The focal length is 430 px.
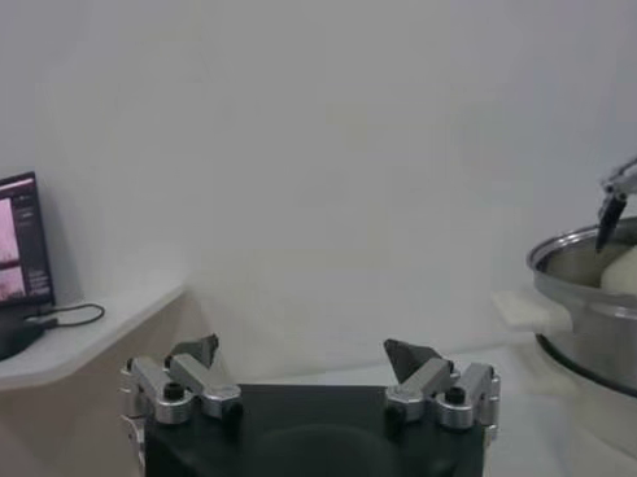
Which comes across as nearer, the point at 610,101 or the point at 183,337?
the point at 610,101

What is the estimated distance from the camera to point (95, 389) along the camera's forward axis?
815mm

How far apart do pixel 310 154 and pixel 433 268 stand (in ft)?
0.90

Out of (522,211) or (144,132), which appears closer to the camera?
(522,211)

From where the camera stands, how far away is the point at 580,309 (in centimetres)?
32.4

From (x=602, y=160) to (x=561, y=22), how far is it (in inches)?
8.20

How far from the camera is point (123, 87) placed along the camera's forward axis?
73.3 cm

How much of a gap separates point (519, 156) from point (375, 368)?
0.41 metres

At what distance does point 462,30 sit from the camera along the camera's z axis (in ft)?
2.16

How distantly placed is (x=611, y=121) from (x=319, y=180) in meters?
0.43

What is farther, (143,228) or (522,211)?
(143,228)

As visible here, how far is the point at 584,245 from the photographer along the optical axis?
459 mm

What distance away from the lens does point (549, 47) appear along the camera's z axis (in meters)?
0.65

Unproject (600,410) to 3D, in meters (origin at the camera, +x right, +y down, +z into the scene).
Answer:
(0.209, 0.128, 0.331)

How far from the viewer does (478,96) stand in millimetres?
668

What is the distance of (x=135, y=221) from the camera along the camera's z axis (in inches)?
29.98

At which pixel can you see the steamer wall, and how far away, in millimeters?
[620, 337], 299 millimeters

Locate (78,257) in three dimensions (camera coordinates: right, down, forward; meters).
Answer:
(-0.463, 0.036, 0.786)
